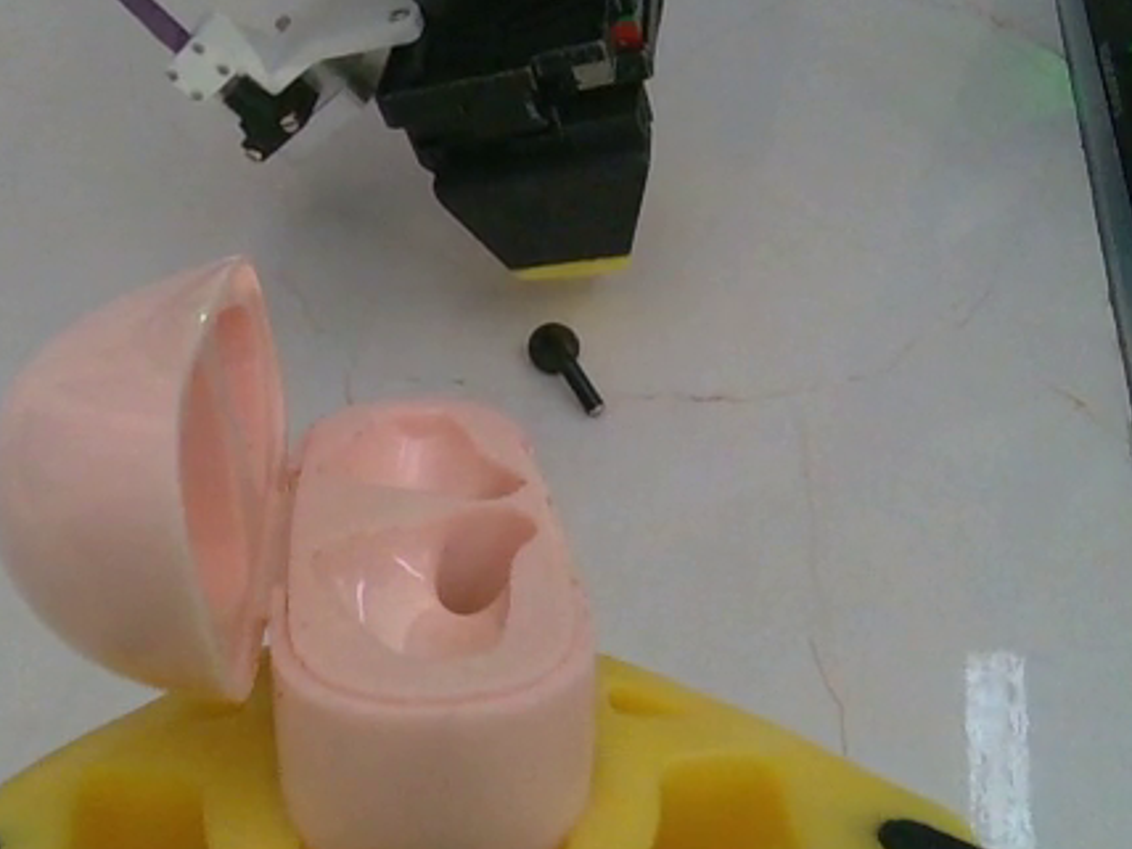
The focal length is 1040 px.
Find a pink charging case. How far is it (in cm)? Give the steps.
Pixel: (424, 622)
Edges: (91, 318), (568, 835)
Span in pixels = sqrt((568 - 91)**2 + (835 - 318)**2) = 703 px
True span ~ 4.7 cm
Depth = focal length * true span / span in pixels = 1040 * 4.7 / 703 = 7.0 cm
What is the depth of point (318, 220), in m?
0.373
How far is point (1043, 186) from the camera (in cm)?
36.2
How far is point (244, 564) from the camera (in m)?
0.074
